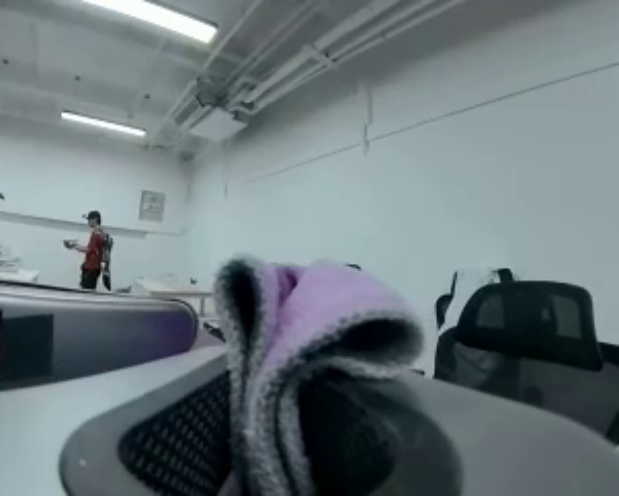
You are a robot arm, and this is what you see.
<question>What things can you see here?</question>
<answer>Cloth, office chair, person, tables, ceiling lights</answer>
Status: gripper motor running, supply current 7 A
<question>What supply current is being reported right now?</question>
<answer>The reported supply current is 7 A.</answer>
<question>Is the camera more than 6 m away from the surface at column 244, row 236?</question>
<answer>Nope</answer>
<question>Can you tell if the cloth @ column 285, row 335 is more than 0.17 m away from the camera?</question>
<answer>Nope</answer>
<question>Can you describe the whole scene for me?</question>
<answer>This is a white-walled room with strip lights and pipes along the ceiling. A folded purple and grey cloth stands up close to the camera, with a black office chair off to the right. In the background on the left, a person in a red top stands holding something.</answer>
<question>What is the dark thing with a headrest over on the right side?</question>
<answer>A black office chair</answer>
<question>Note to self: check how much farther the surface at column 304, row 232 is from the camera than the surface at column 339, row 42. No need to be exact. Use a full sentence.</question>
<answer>The front-to-back separation from the surface at column 339, row 42 back to the surface at column 304, row 232 is 0.9 m.</answer>
